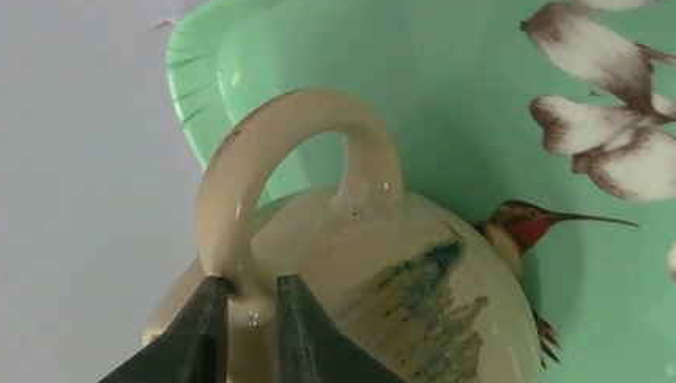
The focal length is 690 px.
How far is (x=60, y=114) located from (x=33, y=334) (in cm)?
8.4

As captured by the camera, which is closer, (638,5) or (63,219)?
(638,5)

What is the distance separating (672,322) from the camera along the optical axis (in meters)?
0.171

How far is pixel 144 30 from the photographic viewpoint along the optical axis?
249mm

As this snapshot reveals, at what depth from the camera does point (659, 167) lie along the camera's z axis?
0.152 m

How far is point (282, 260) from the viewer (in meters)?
0.149

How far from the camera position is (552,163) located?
171 millimetres

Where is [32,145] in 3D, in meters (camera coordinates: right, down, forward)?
(-0.105, -0.016, 0.226)

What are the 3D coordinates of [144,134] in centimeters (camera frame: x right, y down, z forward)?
(-7.5, -2.2, 25.9)

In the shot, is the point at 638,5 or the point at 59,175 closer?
the point at 638,5

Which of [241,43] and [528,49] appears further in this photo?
[241,43]

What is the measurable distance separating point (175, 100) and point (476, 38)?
13.0 centimetres

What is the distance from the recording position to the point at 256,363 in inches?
5.23

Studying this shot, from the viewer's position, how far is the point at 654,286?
0.169m

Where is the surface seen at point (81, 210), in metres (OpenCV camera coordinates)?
(-0.096, 0.007, 0.247)

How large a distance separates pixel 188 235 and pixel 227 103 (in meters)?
0.064

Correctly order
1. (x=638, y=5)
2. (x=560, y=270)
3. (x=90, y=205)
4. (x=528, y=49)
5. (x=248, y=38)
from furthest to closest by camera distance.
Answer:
1. (x=90, y=205)
2. (x=248, y=38)
3. (x=560, y=270)
4. (x=528, y=49)
5. (x=638, y=5)

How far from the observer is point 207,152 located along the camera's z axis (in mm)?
267

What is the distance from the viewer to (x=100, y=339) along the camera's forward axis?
0.881 feet

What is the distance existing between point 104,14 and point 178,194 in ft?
0.258

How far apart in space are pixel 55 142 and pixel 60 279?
5.3 cm

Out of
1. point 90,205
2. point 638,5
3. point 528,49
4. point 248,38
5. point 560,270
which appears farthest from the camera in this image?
point 90,205
